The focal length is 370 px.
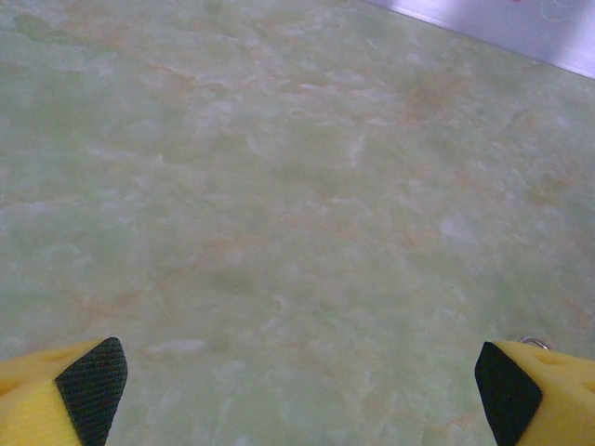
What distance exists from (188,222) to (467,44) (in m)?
0.420

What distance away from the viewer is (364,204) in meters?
0.284

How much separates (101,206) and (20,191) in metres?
0.048

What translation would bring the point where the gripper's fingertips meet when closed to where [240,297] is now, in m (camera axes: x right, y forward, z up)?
(-0.036, 0.128, -0.016)

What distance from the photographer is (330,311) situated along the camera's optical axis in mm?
233

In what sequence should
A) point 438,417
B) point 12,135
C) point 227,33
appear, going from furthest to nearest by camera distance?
point 227,33, point 12,135, point 438,417

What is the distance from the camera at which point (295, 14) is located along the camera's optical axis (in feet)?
1.288

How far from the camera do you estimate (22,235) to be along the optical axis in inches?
8.28

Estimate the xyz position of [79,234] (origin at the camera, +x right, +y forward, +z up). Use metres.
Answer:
(-0.131, 0.219, -0.007)

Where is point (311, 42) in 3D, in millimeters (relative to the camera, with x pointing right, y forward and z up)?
(15, 375, 186)

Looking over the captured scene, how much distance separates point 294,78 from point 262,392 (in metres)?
0.267

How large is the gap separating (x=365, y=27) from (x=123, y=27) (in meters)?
0.256

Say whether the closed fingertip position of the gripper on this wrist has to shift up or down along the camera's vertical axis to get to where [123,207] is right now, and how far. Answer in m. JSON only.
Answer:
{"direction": "up", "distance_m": 0.039}

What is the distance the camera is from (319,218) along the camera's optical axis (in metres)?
0.267

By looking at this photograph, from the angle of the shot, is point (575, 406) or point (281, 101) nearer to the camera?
point (575, 406)

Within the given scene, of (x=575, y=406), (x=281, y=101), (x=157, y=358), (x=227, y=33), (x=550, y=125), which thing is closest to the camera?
(x=575, y=406)

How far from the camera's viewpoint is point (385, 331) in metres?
0.235

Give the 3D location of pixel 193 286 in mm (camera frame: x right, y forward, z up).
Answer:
(-62, 220, -39)

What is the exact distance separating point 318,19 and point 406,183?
8.81 inches

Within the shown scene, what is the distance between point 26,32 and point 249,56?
179 millimetres

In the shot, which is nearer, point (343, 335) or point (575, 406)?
point (575, 406)

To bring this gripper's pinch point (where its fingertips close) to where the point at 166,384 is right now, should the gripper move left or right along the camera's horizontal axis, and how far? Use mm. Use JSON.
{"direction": "left", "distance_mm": 70}

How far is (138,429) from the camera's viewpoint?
0.582 feet

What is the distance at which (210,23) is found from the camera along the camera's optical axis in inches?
13.80

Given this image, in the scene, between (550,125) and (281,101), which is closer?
(281,101)

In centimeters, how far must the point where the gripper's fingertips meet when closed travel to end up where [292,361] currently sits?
12.7

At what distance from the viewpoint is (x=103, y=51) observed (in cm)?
29.8
